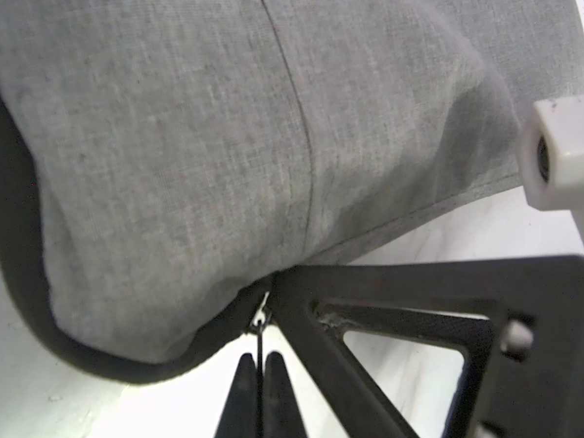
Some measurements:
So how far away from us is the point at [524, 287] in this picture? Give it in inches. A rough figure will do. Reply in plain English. In this image, the depth of the point at [524, 287] is roughly 3 in.
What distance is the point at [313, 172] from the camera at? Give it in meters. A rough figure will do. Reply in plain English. From the viewpoint of this photo, the point at [313, 172] is 0.09 m away.
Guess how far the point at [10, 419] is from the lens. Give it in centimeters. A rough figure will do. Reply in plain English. The estimated depth of the point at [10, 419] from the camera is 12 cm.
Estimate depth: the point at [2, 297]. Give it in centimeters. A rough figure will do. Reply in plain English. From the viewpoint of this photo, the point at [2, 297] is 12 cm away.
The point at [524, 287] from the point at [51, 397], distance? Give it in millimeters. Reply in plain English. In the real scene, the point at [524, 287] and the point at [51, 397] are separated by 155 mm, point to point.
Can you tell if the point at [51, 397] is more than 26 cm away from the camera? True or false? False
